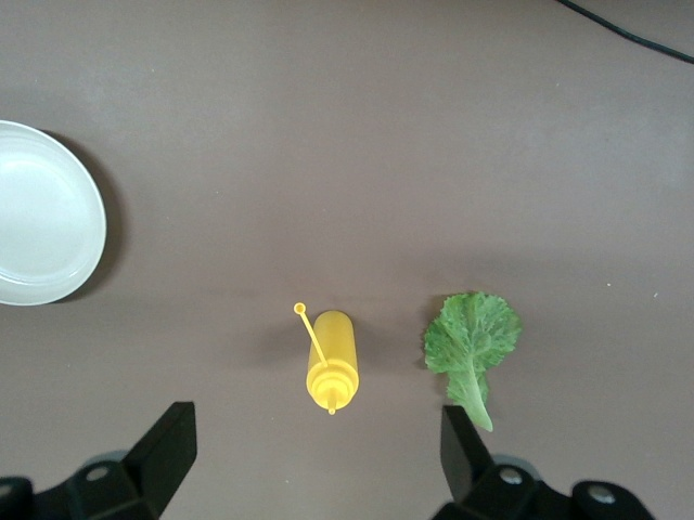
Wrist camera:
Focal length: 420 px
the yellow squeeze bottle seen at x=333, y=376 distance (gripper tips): 206 millimeters
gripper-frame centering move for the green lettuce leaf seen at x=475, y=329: 165 millimeters to the right, then 61 millimeters down
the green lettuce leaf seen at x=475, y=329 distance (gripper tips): 376 millimeters
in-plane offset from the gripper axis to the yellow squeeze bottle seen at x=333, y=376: 2 millimeters to the left, then 63 millimeters down
